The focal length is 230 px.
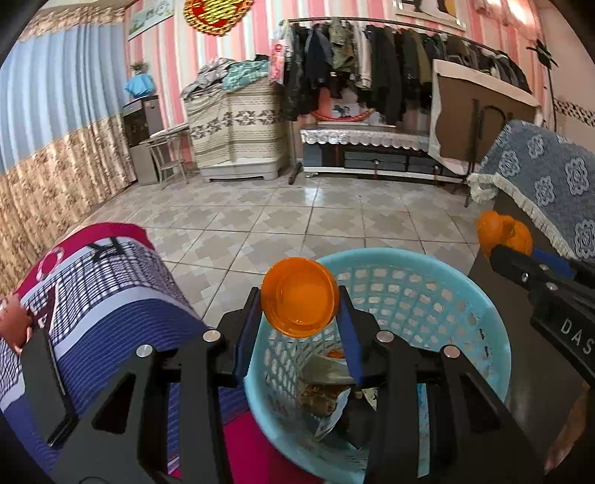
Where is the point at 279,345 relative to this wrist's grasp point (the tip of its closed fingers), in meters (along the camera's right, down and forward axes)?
(-0.018, 0.077, 0.088)

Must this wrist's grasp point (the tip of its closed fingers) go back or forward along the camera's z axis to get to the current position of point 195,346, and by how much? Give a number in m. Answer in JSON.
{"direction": "back", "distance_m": 0.065}

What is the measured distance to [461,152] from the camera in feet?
4.045

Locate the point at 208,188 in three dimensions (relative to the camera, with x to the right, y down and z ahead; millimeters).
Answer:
(-766, -419, 1858)

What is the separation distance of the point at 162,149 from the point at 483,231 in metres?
2.750

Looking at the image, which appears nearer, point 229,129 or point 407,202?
point 407,202

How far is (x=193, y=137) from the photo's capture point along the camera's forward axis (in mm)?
1746

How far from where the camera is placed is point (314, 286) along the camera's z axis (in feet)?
0.365

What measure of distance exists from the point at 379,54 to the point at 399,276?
159.8cm

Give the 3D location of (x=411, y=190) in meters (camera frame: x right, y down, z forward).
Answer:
(0.868, -0.350, 1.584)

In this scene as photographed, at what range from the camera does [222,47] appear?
1595 millimetres

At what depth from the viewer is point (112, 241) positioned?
1.012ft

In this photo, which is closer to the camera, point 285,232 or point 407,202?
point 285,232

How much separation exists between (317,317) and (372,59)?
1.702 metres

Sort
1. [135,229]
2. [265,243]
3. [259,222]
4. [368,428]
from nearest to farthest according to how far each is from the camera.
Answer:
[368,428] < [135,229] < [265,243] < [259,222]

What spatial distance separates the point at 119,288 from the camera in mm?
214

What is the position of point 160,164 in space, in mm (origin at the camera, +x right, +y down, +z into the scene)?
(-1536, -816, 2167)

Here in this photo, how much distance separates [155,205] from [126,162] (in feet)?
3.795

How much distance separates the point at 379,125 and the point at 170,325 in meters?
2.096

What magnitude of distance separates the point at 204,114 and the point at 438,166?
6.499 feet

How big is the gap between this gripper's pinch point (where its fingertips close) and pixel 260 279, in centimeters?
84.4

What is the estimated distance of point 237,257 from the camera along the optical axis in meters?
1.066

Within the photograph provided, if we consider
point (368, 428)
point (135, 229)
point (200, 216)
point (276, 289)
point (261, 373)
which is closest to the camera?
point (276, 289)

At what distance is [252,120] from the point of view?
1585mm

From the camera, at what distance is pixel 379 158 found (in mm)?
1667

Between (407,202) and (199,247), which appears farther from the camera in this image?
(407,202)

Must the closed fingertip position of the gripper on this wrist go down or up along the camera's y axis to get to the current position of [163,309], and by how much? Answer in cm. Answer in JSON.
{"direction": "down", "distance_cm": 4.8}
